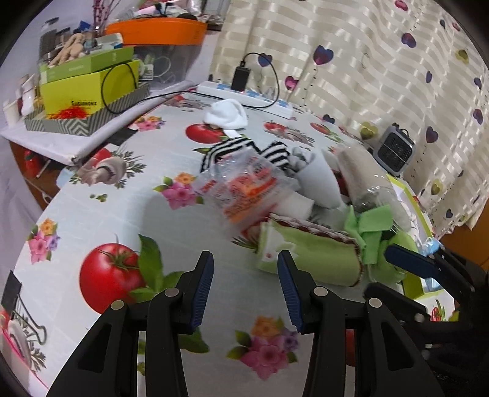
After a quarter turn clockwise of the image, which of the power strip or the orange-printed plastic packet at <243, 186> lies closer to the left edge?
the orange-printed plastic packet
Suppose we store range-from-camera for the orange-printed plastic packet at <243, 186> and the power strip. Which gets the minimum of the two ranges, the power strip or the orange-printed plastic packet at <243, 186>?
the orange-printed plastic packet
